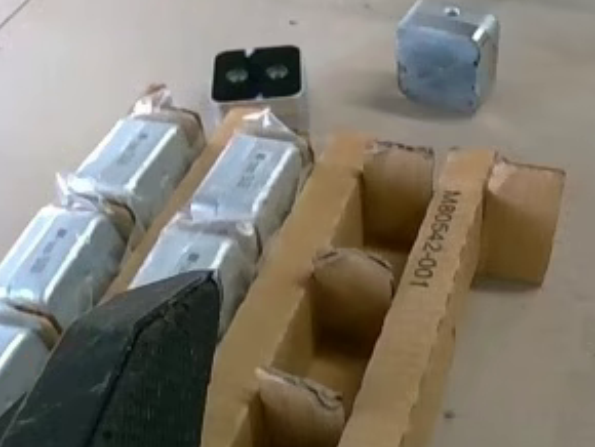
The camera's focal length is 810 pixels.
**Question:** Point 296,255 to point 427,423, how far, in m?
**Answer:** Best guess: 0.066 metres.

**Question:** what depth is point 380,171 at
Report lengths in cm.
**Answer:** Around 27.7 centimetres.

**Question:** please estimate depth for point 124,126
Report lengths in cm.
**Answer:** Around 29.6 centimetres.

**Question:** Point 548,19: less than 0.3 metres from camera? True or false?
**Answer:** false

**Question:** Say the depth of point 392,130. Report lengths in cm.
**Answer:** Point 392,130 sits about 34.2 centimetres away.

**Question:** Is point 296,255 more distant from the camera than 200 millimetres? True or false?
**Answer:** true

